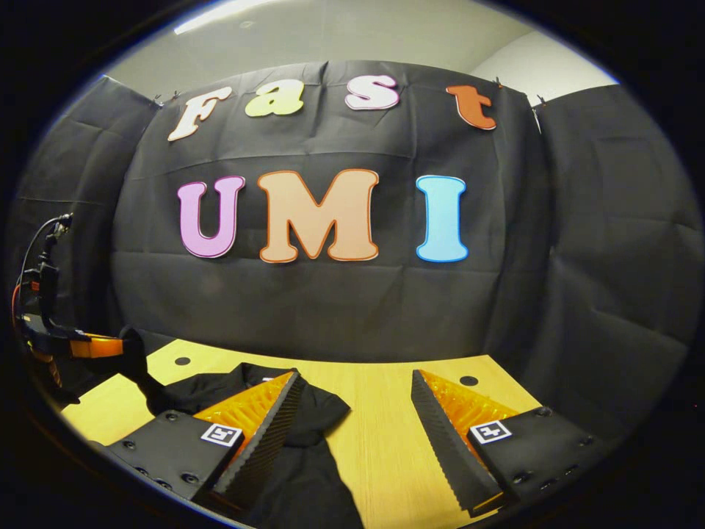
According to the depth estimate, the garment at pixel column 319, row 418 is 0.412m from the camera.
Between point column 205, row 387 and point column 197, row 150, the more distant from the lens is point column 197, row 150.
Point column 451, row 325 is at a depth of 0.792m.
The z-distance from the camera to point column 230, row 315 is 0.755m.
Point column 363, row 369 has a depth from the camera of 0.690m.
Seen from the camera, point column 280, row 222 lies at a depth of 0.743m.
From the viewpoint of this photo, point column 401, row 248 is 0.768m away.
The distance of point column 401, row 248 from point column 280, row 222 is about 0.395m.
